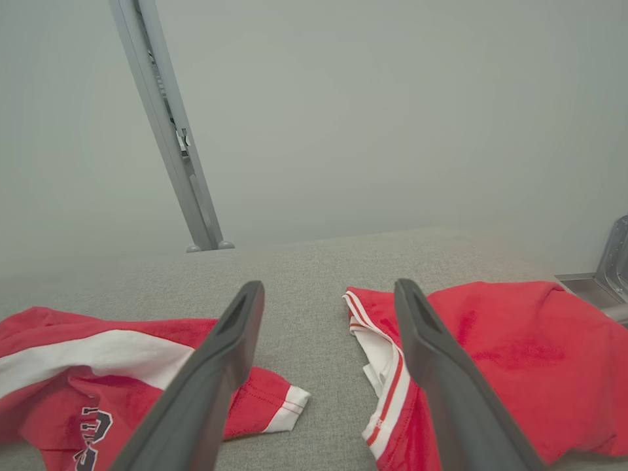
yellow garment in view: no
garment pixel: [38, 367]
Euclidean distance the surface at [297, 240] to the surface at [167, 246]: 0.315 meters
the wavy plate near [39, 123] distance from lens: no wavy plate in view
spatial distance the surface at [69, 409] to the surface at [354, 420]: 0.190 meters
